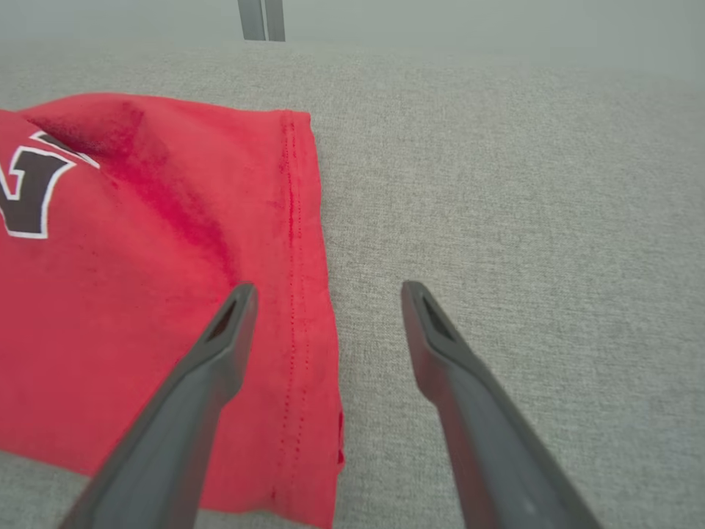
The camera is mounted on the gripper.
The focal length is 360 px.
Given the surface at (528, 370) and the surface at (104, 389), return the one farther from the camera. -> surface at (528, 370)
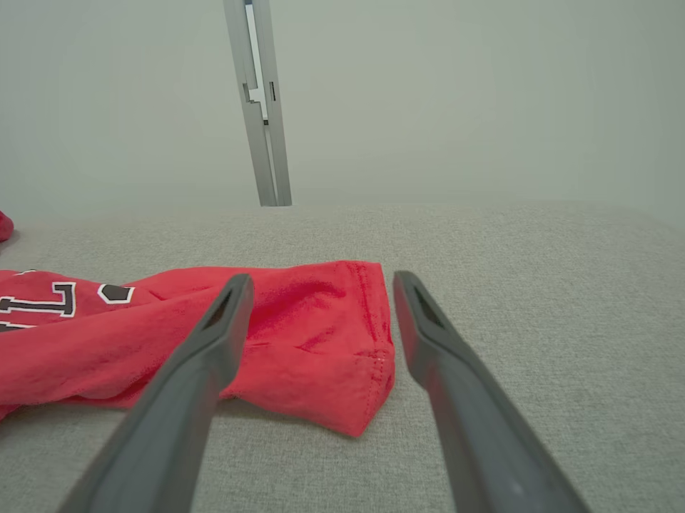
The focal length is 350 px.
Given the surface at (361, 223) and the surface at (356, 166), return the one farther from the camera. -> surface at (356, 166)
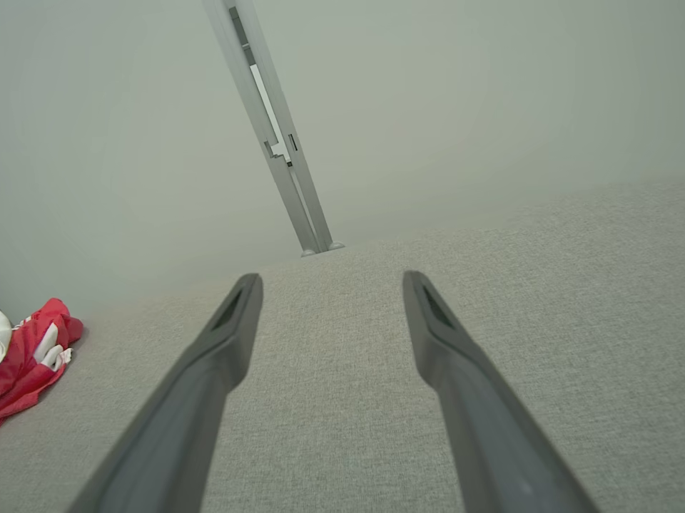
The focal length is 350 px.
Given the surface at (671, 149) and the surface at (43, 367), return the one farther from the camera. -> surface at (671, 149)
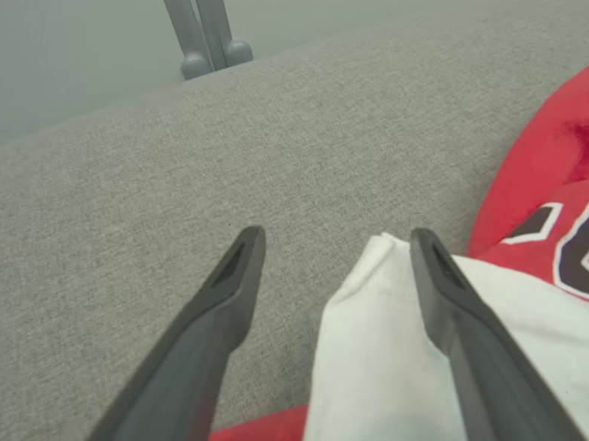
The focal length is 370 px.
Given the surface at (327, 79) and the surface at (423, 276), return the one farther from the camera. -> surface at (327, 79)
